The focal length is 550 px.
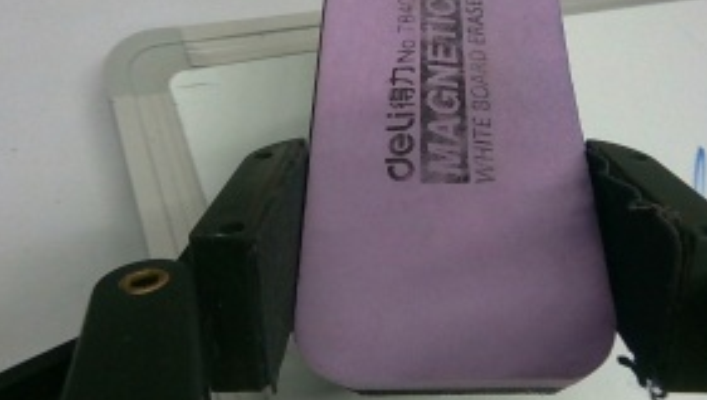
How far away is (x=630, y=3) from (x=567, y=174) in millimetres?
201

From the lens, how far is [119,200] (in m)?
0.159

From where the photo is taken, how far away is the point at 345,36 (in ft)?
0.322

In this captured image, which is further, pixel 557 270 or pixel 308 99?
pixel 308 99

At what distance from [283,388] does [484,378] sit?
70 mm

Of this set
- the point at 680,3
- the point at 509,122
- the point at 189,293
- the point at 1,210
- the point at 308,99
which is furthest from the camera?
the point at 680,3

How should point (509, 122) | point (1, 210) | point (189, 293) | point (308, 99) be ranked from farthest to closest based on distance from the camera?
point (308, 99) → point (1, 210) → point (509, 122) → point (189, 293)

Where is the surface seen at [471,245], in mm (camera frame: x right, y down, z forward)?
(18, 7, 82)

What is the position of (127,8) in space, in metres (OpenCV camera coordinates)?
(-0.079, -0.067, 0.194)

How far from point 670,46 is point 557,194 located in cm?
19.7

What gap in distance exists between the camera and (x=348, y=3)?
0.333 feet

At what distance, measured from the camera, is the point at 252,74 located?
0.584 feet

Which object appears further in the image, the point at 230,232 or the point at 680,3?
the point at 680,3

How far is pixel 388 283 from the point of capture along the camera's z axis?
82 millimetres

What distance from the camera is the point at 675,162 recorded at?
198 millimetres

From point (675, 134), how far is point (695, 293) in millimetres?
166

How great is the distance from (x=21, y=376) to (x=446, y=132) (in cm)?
6.5

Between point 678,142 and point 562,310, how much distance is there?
163 millimetres

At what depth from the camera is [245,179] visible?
0.086 m

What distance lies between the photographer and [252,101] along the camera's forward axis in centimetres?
17.3

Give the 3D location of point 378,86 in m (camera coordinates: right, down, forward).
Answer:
(0.004, -0.019, 0.092)

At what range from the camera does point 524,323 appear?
78mm

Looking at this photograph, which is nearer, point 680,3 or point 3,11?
point 3,11
